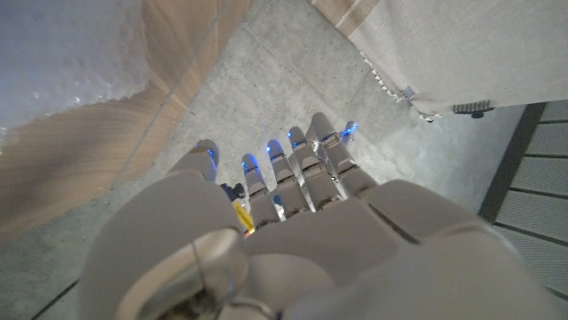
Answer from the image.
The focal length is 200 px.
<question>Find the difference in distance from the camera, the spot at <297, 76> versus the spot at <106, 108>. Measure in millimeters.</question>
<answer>501</answer>
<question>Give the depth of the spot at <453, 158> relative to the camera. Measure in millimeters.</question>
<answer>1031</answer>
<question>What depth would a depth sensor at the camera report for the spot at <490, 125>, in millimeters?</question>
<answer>1095</answer>
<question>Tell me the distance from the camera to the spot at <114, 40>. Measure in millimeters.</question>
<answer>178</answer>
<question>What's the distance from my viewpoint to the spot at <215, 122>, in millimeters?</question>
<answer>652</answer>
